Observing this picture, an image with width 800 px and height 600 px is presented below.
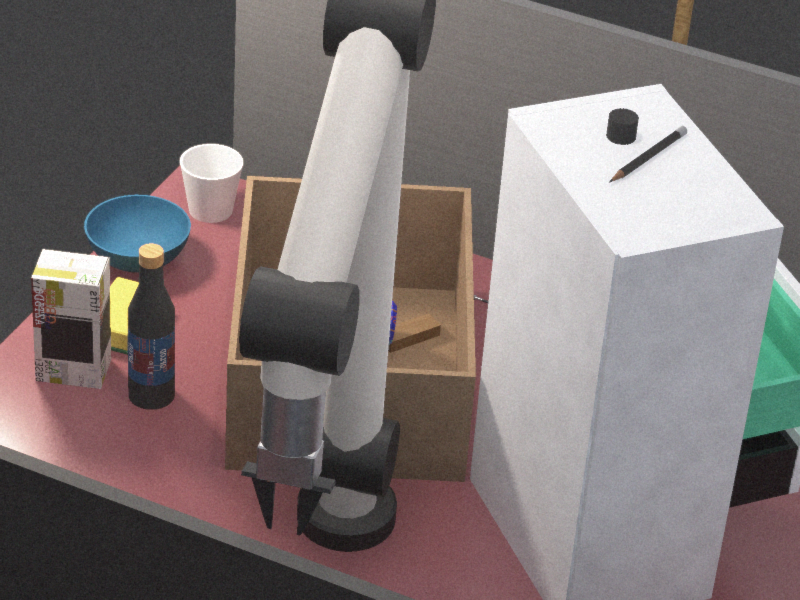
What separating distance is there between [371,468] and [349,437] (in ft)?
0.15

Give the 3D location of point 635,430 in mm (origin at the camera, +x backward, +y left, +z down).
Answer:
(-2603, -258, 143)

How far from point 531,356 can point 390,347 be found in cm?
47.6

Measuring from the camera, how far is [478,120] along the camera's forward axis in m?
3.45

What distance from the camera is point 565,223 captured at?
2.55 meters

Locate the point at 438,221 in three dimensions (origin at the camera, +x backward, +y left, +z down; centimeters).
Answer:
(-320.6, -5.2, -10.6)

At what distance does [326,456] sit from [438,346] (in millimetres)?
428

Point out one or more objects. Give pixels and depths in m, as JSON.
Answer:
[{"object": "cap", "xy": [622, 126], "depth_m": 2.591}, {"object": "box", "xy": [71, 318], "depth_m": 3.003}]

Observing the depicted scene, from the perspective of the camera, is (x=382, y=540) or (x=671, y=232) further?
(x=382, y=540)

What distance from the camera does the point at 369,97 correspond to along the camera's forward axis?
95.19 inches

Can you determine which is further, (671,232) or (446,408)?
(446,408)

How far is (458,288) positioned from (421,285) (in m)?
0.10

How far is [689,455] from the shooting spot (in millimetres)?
2661

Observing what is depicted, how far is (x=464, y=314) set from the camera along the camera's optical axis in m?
3.02

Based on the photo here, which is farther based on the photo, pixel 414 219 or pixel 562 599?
pixel 414 219

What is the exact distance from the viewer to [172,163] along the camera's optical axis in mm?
4719

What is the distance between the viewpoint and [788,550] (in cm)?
290.5

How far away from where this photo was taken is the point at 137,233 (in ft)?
10.92
